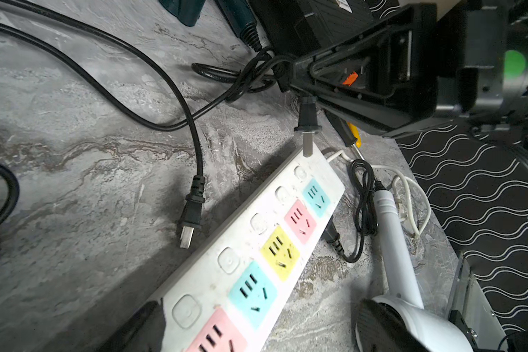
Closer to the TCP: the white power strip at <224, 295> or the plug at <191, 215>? the white power strip
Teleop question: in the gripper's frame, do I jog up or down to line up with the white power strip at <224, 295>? down
